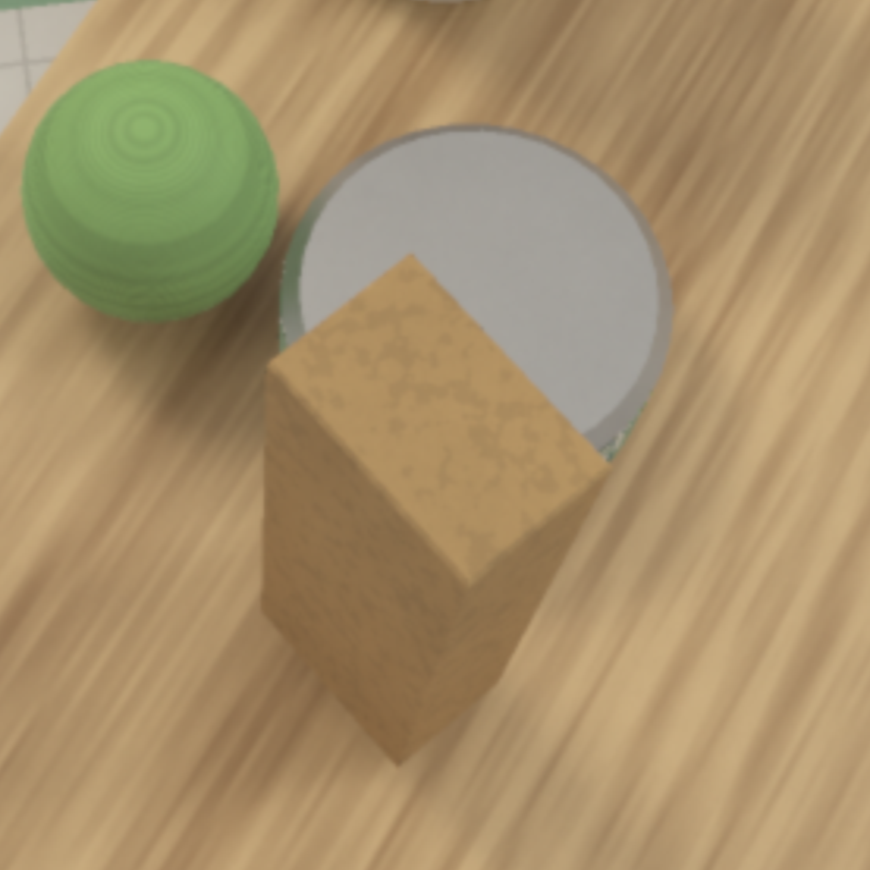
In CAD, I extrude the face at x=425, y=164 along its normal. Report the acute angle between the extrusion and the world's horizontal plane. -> roughly 90 deg
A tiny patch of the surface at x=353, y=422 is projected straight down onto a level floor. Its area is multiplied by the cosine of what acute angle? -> roughly 1 deg
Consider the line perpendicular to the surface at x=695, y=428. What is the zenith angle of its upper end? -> roughly 0 deg
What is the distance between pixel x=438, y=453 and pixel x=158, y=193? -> roughly 13.6 centimetres
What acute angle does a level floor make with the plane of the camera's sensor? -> roughly 21 deg
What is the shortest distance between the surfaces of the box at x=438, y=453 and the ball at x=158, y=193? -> roughly 5.5 centimetres
